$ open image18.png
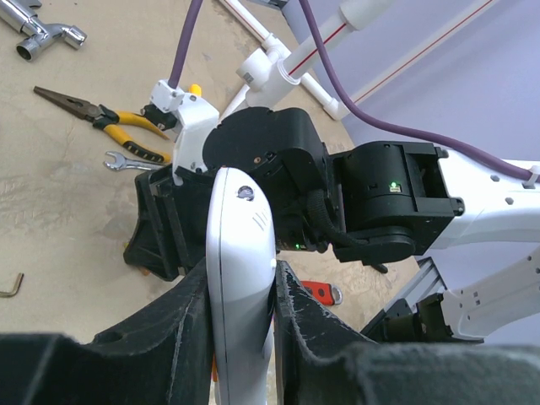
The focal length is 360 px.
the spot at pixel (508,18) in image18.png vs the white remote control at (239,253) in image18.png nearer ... white remote control at (239,253) in image18.png
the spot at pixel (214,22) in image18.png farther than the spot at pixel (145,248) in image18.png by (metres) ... 0.34
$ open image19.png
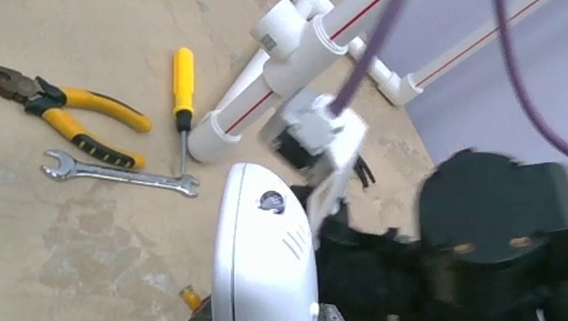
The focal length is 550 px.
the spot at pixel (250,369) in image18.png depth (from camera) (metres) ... 0.12
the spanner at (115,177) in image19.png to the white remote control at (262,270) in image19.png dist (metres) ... 0.37
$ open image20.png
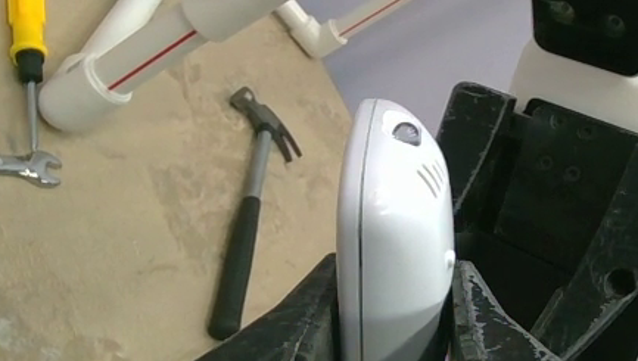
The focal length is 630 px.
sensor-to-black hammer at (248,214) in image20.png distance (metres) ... 0.51
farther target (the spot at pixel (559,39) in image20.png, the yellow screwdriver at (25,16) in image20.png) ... yellow screwdriver at (25,16) in image20.png
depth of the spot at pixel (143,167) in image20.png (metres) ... 0.46
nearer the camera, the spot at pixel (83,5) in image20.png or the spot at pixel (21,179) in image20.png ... spot at pixel (21,179) in image20.png
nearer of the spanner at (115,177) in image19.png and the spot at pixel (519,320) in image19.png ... spot at pixel (519,320) in image19.png
